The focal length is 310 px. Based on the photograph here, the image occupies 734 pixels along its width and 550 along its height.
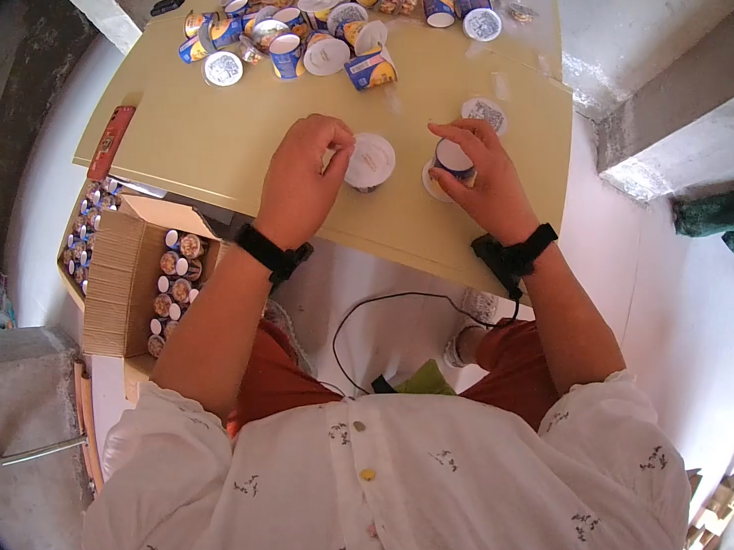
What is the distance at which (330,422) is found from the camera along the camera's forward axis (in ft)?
0.85

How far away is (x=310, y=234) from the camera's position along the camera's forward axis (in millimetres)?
288

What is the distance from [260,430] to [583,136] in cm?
133.6

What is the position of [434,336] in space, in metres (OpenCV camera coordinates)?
(0.186, 0.171, 0.822)

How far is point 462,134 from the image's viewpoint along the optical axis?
0.930ft

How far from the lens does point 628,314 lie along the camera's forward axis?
2.677 ft

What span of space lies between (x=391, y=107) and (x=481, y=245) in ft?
0.79

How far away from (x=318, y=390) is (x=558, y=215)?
0.45m

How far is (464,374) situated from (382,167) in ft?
2.20

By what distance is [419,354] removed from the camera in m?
0.82

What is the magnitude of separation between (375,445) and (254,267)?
0.19m

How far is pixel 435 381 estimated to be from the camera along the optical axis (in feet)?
1.68

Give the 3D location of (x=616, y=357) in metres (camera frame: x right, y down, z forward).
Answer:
(0.274, 0.093, 0.244)

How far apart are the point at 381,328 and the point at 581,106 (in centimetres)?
113.3

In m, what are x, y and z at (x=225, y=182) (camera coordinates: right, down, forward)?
(-0.211, -0.136, 0.405)

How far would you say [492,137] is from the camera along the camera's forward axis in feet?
0.94

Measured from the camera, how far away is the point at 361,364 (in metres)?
0.81

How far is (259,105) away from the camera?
40.9 centimetres
